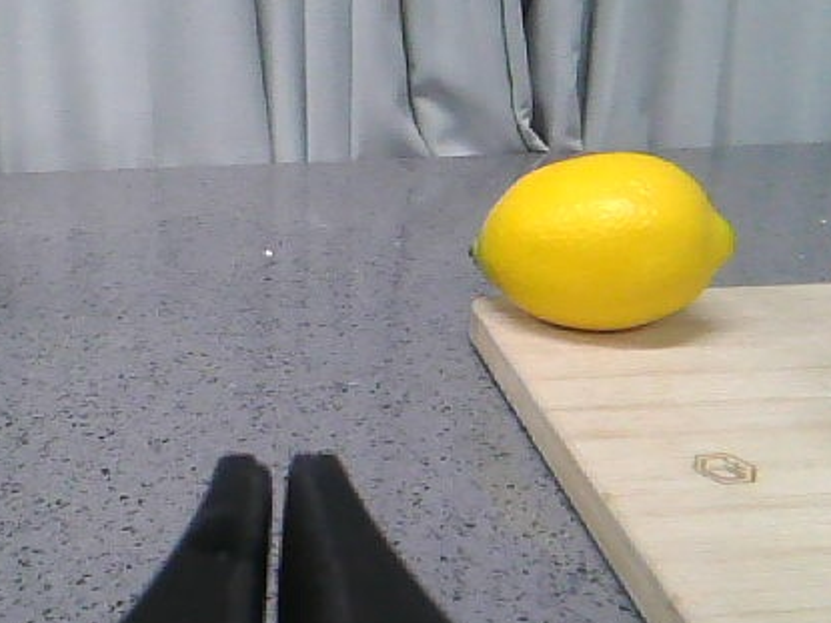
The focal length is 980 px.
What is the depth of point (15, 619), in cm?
25.9
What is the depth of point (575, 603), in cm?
26.0
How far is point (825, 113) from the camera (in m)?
0.76
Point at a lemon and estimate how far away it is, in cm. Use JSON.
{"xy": [603, 243], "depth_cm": 34.5}
